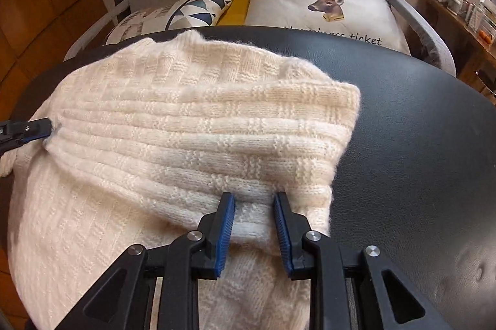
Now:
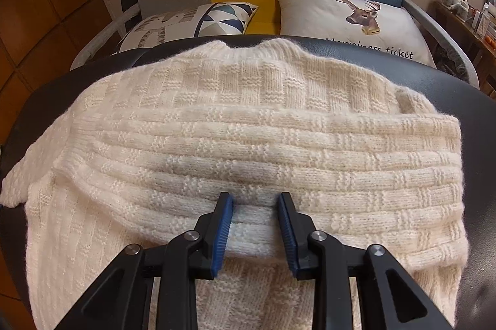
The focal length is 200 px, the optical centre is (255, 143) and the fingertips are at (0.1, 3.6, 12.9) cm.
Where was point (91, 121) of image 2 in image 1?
[66, 105]
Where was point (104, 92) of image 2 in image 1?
[73, 81]
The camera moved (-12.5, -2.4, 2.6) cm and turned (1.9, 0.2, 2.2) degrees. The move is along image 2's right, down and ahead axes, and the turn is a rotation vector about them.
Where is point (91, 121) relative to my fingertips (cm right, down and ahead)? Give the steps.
In image 1: (66, 105)
Lens distortion: too large to triangulate
Depth ≈ 16.8 cm
Right of the camera ≈ -18.4 cm
Down from the camera ≈ -2.5 cm
From the fingertips = (right, down, depth) - fingertips = (-18.4, -2.5, 16.8) - (0.1, 3.6, 12.9) = (-18.5, -6.1, 3.9) cm
Between the fingers? no
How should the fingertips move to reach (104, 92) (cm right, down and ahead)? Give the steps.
In image 1: (73, 81)
Lens distortion: too large to triangulate
Depth ≈ 20.1 cm
Right of the camera ≈ -19.8 cm
Down from the camera ≈ -6.7 cm
From the fingertips = (right, down, depth) - fingertips = (-19.8, -6.7, 20.1) - (0.1, 3.6, 12.9) = (-19.9, -10.3, 7.2) cm
Between the fingers? no
